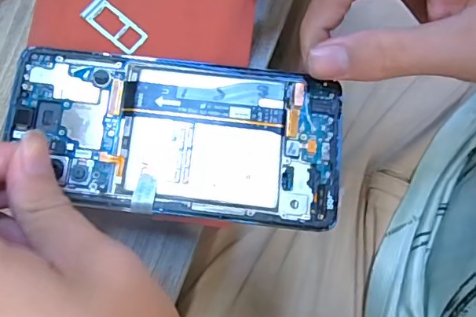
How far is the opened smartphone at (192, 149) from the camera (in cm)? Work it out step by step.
Edges: (3, 126), (341, 160)
Actual size parallel to the image plane ≈ 16.2 cm
Size in the image = √((341 − 3)² + (160 − 126)²) = 340 px
Focal length ≈ 470 px
Depth = focal length × actual size ÷ size in the image = 470 × 16.2 ÷ 340 = 22.4 cm
